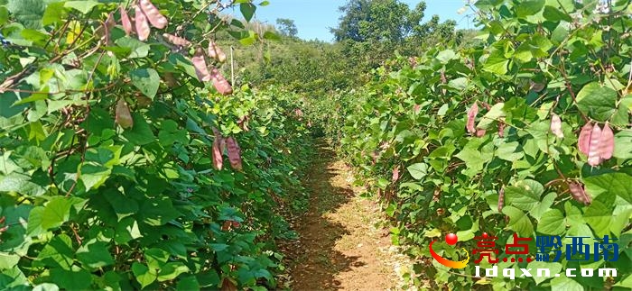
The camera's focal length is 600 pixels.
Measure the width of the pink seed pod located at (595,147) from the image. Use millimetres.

I'd say 22 millimetres.

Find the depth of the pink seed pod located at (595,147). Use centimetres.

I'd say 123.1 centimetres.

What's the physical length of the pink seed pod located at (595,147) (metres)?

Roughly 0.085 metres.

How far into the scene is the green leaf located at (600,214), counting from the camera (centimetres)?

It's about 123.3 centimetres away.

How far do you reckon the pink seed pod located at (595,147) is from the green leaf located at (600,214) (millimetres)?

I'd say 139 millimetres.

